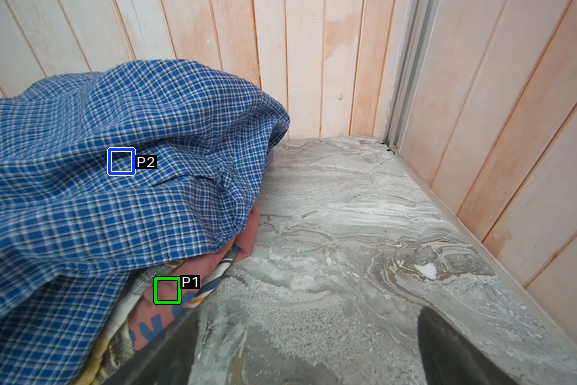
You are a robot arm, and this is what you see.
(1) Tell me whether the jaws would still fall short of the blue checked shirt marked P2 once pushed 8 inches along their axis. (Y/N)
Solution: N.
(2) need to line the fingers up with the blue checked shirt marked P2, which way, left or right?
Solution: Left.
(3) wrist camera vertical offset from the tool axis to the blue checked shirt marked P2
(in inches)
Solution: Up: 1.3 inches.
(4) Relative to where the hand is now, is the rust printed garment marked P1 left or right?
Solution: Left.
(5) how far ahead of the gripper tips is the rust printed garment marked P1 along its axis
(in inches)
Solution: Roughly 2.4 inches.
